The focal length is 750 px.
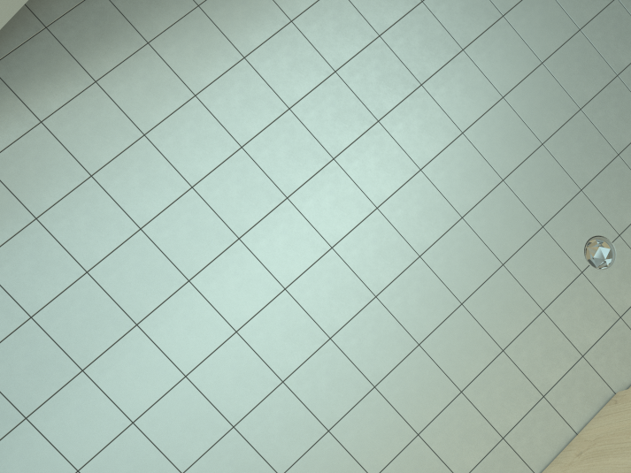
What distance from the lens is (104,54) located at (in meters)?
3.98

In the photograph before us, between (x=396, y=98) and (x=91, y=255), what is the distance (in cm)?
174

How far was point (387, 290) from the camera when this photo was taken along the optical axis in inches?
151

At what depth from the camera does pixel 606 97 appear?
4466 mm

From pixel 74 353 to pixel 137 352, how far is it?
0.90 feet

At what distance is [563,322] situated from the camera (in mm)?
3965

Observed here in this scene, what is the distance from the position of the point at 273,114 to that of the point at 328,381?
135 centimetres

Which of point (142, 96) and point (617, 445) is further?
point (142, 96)

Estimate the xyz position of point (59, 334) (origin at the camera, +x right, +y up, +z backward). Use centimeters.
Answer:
(-116, -44, -347)

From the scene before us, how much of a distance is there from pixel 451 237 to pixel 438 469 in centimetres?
120

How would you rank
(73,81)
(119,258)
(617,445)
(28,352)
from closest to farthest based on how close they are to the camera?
(617,445), (28,352), (119,258), (73,81)

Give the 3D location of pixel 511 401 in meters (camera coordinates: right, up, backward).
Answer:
(1.00, -0.82, -3.76)

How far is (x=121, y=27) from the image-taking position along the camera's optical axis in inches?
159

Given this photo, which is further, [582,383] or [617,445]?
[582,383]

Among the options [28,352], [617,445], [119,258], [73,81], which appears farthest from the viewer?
[73,81]

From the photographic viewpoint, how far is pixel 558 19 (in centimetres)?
456

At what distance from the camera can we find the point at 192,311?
3.62 meters

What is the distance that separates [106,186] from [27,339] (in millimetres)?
804

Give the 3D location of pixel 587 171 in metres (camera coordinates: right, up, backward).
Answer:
(1.48, 0.34, -4.29)

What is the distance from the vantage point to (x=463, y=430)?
3.66 m

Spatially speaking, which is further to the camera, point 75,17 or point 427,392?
point 75,17

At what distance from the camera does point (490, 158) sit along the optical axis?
165 inches

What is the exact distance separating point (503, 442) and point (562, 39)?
226 cm
